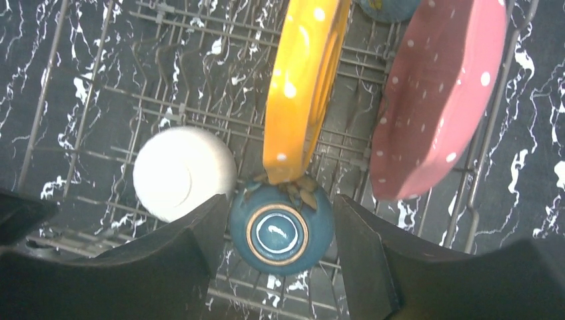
- If the robot kept only the right half of the image, would the white bowl at column 185, row 171 still be visible? Answer in JSON.
- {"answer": "no"}
- To keep a napkin apart from the white bowl at column 185, row 171, which side of the photo, right or left, should it be placed on? Answer in JSON.
- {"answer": "right"}
